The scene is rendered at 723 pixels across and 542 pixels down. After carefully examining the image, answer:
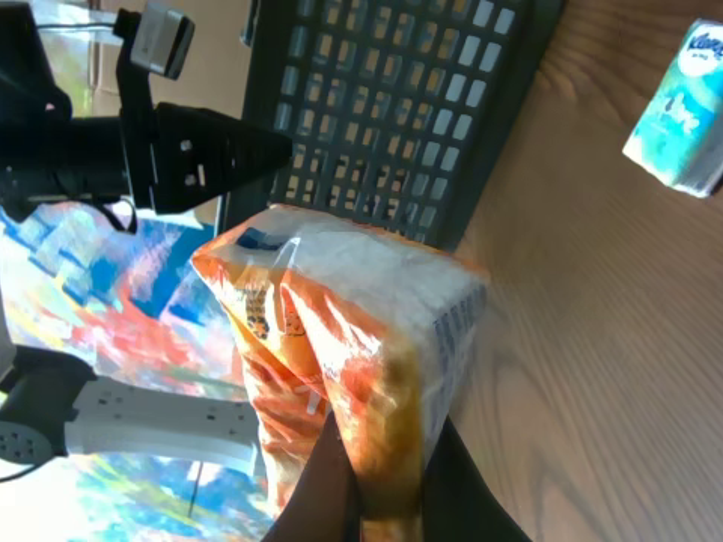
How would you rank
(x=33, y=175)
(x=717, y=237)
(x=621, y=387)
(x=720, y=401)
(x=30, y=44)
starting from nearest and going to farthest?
(x=720, y=401) < (x=717, y=237) < (x=621, y=387) < (x=30, y=44) < (x=33, y=175)

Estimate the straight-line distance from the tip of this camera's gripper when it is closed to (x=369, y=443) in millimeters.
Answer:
27

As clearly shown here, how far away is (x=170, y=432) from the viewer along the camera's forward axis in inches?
19.13

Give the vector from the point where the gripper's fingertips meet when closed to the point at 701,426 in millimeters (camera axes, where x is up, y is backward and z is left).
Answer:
(-37, -125, -155)

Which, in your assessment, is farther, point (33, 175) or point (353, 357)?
point (33, 175)

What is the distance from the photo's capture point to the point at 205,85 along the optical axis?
0.77m

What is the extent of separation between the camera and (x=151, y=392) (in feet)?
1.70

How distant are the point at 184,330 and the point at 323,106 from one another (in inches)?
34.03

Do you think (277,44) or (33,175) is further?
(277,44)

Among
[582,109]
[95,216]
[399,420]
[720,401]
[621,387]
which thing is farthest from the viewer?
[95,216]

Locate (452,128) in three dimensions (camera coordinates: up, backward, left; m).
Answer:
(0.148, -0.504, -0.095)

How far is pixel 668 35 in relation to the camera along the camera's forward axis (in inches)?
11.90

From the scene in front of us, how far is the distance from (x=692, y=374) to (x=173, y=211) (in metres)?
0.30

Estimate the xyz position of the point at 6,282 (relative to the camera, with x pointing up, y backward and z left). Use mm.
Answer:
(-25, -1090, 784)

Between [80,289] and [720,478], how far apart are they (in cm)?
120.6

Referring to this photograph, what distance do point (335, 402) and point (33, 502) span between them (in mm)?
1503

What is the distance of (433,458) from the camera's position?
72 millimetres

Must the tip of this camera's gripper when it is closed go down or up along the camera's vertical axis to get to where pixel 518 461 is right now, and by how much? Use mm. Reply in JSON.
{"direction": "down", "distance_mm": 107}

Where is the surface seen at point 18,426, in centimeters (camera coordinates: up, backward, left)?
(-14.0, -44.3, 30.8)

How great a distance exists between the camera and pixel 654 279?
0.880 ft

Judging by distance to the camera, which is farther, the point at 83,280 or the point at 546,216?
the point at 83,280

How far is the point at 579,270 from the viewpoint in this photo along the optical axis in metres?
0.34

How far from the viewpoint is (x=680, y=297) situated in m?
0.25

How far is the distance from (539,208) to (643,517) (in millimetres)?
248

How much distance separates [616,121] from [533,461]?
247mm

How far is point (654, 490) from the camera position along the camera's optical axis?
0.779ft

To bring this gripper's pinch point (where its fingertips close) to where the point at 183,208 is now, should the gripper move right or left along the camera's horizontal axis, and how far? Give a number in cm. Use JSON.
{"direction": "left", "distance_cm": 11.6}
